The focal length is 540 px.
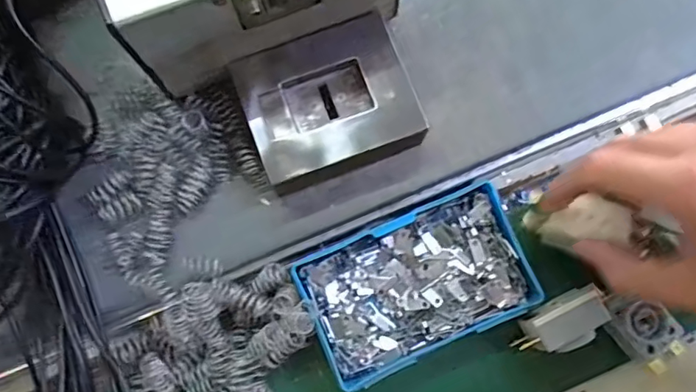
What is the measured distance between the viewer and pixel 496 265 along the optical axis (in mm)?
286

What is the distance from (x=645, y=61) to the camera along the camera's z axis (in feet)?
0.96

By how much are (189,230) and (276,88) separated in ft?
0.27

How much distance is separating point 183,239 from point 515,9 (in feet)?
0.71

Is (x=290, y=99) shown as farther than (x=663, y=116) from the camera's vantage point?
No

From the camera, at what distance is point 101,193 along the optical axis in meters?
0.27

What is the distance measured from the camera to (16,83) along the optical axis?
0.26 m

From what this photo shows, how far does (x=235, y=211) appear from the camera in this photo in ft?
0.90

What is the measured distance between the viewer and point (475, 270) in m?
0.29

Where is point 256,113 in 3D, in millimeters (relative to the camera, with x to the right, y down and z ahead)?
(-45, -40, 263)

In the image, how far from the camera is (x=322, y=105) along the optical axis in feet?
0.89

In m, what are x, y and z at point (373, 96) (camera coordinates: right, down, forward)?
(0.013, -0.049, 0.263)

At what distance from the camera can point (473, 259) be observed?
28.9 centimetres

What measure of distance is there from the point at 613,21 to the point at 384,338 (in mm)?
212

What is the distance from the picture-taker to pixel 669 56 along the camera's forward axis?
0.29m

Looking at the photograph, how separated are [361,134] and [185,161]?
9.1 cm

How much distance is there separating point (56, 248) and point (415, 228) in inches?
7.18

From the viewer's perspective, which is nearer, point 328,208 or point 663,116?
point 328,208

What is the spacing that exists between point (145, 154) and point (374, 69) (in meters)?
0.12

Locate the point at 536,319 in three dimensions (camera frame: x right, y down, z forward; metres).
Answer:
(0.096, 0.063, 0.273)
